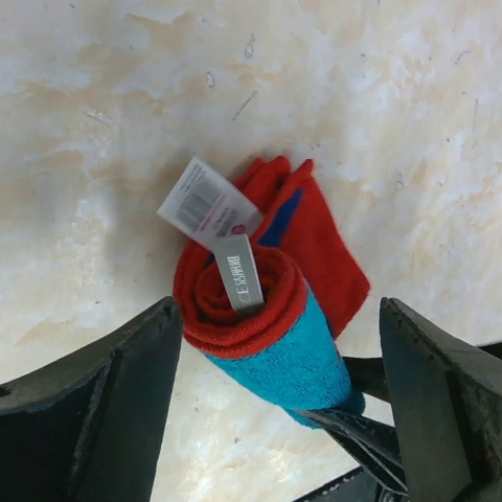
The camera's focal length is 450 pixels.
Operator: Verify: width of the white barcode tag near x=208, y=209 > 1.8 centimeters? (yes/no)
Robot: Yes.
